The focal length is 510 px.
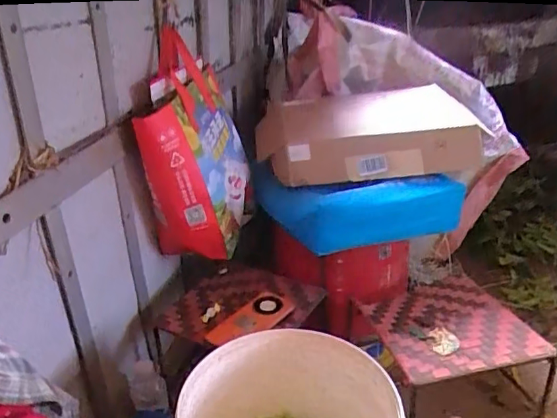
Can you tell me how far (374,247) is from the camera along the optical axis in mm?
898

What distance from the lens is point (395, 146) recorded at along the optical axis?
95.3 cm

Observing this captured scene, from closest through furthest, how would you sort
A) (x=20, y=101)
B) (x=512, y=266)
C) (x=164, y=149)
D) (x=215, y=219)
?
(x=20, y=101) → (x=164, y=149) → (x=215, y=219) → (x=512, y=266)

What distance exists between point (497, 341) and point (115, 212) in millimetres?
636

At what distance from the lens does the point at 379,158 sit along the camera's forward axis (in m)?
0.95

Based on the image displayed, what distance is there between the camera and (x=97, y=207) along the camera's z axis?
0.81 metres

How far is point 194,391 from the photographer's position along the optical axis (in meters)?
0.65

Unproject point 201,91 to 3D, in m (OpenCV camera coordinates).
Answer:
(-0.133, -0.201, 0.871)

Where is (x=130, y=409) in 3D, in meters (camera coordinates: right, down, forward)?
(-0.244, 0.331, 0.830)

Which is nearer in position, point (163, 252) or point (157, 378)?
point (157, 378)

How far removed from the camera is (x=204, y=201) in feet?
2.86

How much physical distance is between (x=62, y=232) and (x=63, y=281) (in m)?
0.07

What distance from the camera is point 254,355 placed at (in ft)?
2.41

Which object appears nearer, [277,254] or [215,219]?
[215,219]

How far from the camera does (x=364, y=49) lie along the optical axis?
1128 mm

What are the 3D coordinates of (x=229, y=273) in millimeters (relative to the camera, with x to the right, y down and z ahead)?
(-95, 125, 991)

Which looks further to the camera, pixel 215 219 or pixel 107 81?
pixel 215 219

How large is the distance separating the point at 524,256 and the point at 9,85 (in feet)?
4.07

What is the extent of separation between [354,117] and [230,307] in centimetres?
48.7

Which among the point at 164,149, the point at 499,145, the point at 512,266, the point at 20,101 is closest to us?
the point at 20,101

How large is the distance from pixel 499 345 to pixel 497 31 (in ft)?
2.73

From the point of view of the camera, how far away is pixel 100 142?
73.3cm

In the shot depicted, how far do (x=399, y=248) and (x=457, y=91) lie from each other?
387 millimetres
